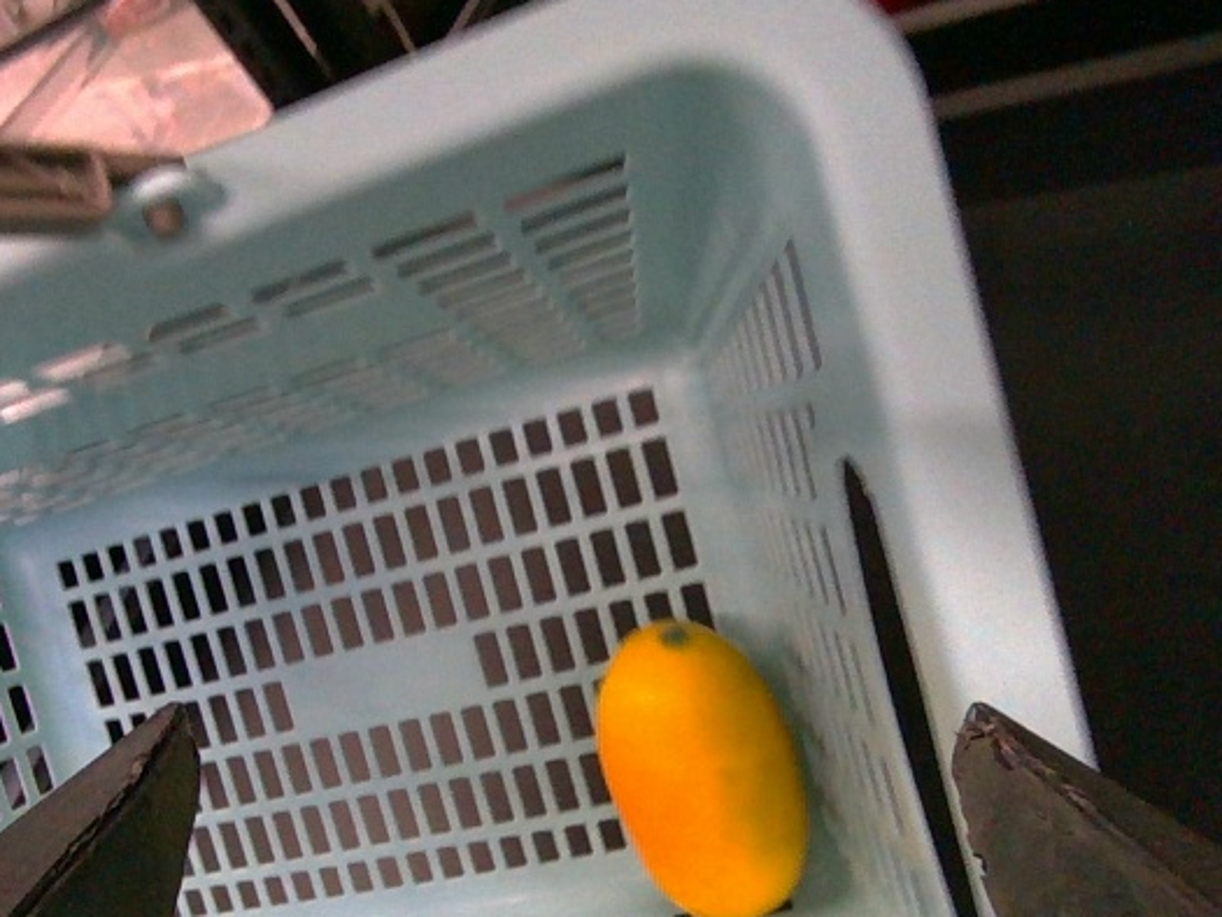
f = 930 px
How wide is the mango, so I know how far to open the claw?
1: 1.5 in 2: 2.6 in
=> 2
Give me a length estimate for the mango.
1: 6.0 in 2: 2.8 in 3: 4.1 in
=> 3
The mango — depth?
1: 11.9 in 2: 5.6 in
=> 1
